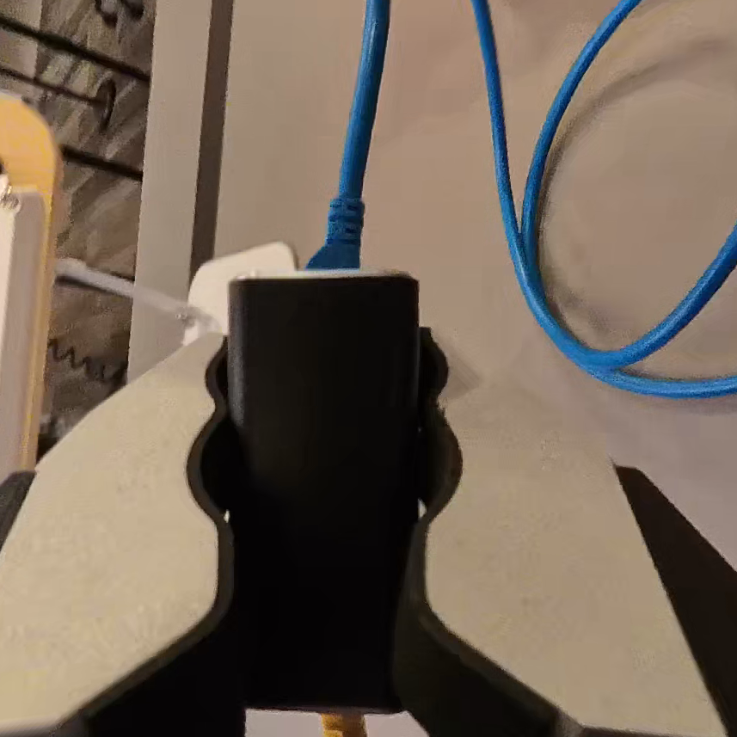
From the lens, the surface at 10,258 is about 0.384 m away.
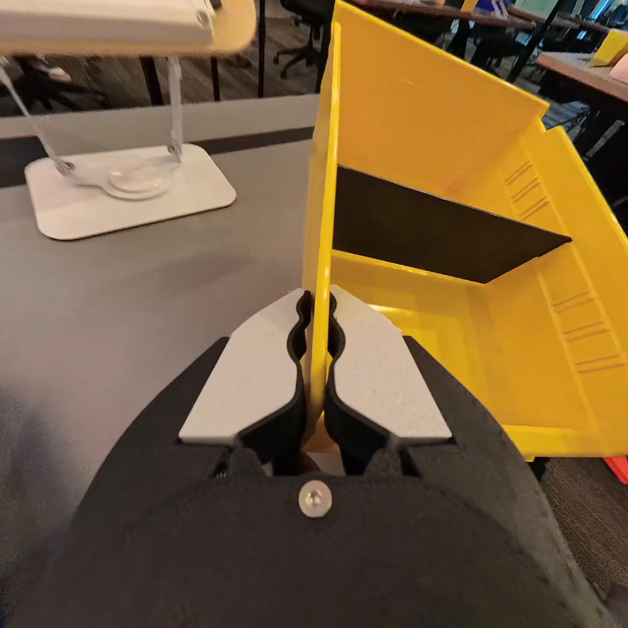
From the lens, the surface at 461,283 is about 0.250 m away.
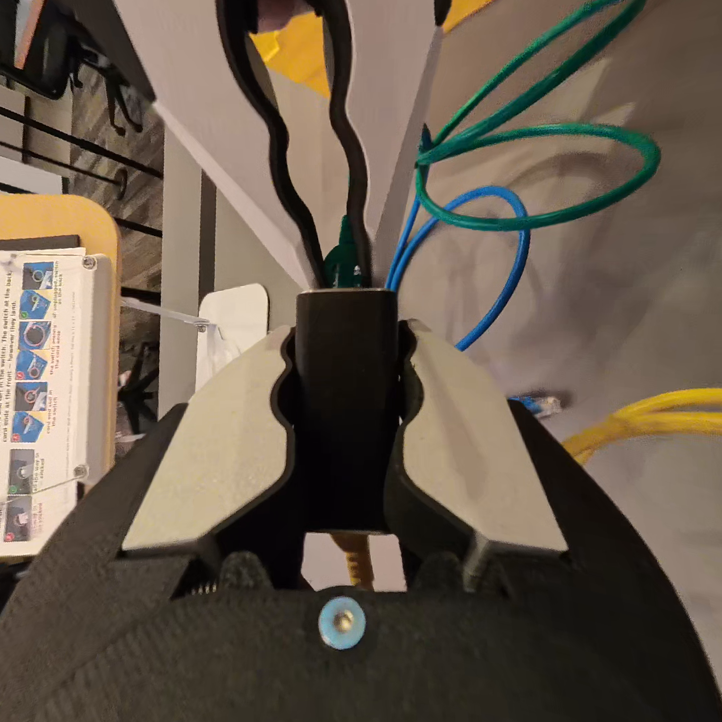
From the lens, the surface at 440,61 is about 0.315 m away.
